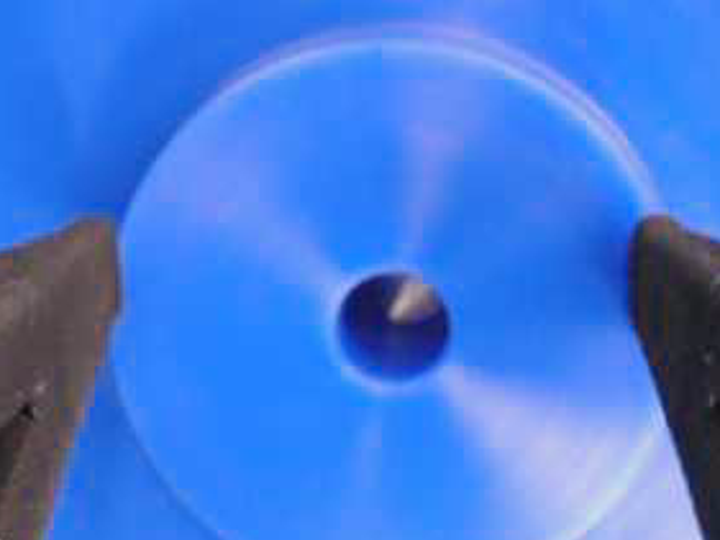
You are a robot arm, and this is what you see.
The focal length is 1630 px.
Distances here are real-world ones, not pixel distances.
[INFO] measured distance the spot at x=708, y=469 to the spot at x=44, y=339: 6 cm.
[INFO] nearer the camera, the spot at x=29, y=523 or the spot at x=649, y=285: The spot at x=29, y=523.
[INFO] estimated depth of the spot at x=677, y=367: 16 cm.
[INFO] distance from camera to the spot at x=44, y=339: 15 cm.
[INFO] range to the spot at x=60, y=449: 16 cm.
[INFO] real distance the spot at x=29, y=523 to the spot at x=649, y=285: 7 cm.
[INFO] the spot at x=708, y=469 distance to camera: 15 cm.
[INFO] the spot at x=677, y=367–the spot at x=60, y=449 distance: 6 cm.
